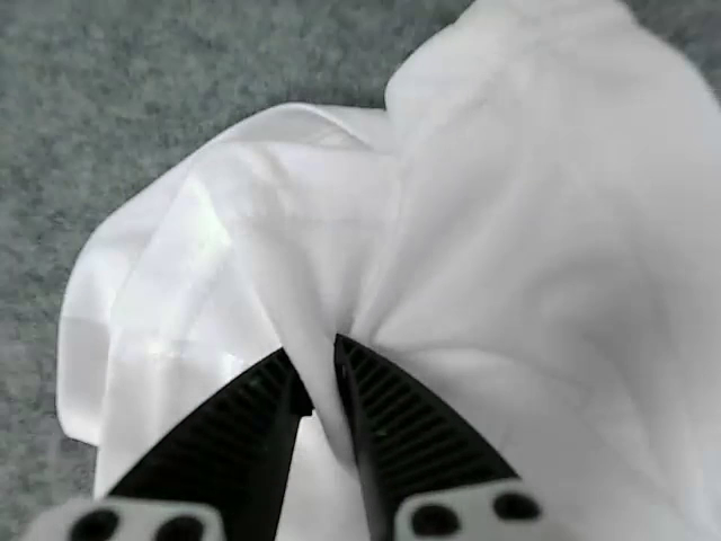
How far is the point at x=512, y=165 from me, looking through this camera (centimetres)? 13.3 centimetres.
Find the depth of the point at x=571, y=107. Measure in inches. 5.2 inches.
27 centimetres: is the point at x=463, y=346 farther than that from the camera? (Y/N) N.
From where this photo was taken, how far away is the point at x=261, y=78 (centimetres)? 13.0 centimetres.
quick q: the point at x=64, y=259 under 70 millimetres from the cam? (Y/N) N.
